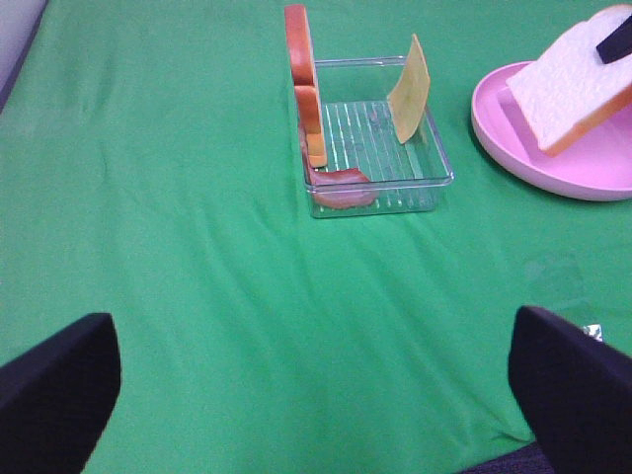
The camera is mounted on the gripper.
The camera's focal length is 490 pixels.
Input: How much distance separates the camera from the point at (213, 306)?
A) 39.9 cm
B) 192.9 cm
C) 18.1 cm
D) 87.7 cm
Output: A
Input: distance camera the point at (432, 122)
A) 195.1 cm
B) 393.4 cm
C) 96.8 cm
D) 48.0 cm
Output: D
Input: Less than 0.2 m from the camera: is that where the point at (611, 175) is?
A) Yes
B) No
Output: B
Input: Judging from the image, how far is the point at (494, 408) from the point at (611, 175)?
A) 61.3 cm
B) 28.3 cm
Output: B
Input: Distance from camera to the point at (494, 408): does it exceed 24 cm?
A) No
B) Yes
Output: B
